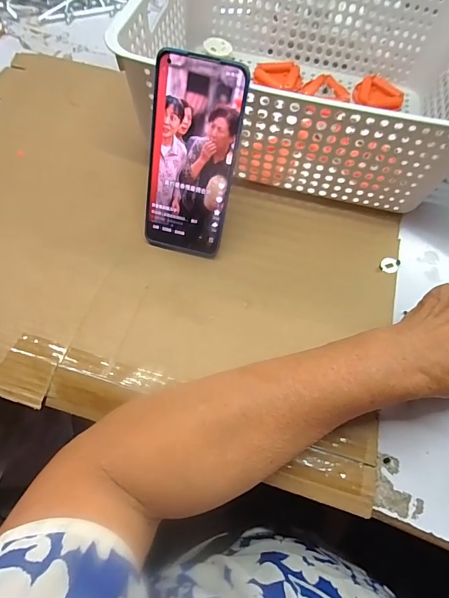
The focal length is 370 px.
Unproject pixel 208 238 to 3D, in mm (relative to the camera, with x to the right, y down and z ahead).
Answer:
(-15, -59, 361)

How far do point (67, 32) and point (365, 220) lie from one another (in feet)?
1.649

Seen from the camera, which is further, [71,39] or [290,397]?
[71,39]

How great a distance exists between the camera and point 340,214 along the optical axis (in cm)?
40.9

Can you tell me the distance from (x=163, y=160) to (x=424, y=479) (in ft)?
1.133

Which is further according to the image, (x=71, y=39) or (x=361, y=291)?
(x=71, y=39)

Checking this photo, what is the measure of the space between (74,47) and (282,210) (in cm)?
39.6

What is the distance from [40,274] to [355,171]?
1.061ft

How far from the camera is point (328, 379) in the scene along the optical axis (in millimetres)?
252

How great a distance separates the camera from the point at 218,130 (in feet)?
1.023

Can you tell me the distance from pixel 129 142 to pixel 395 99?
1.137 ft

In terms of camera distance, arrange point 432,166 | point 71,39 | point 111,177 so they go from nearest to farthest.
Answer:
point 432,166
point 111,177
point 71,39

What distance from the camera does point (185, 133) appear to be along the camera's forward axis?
1.042 ft

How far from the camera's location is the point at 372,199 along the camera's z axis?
1.298ft

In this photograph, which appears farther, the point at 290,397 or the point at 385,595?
the point at 385,595

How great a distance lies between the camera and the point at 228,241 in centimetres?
38.0

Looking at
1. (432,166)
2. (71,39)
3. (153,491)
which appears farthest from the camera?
(71,39)

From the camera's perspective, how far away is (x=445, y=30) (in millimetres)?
437

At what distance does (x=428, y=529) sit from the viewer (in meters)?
0.280

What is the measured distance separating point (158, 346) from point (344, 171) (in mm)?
249

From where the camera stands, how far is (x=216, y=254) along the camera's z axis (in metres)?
0.370

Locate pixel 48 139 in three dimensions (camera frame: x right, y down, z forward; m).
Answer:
(-0.205, -0.186, 0.433)

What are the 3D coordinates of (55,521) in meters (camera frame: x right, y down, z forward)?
(-0.092, 0.122, 0.202)
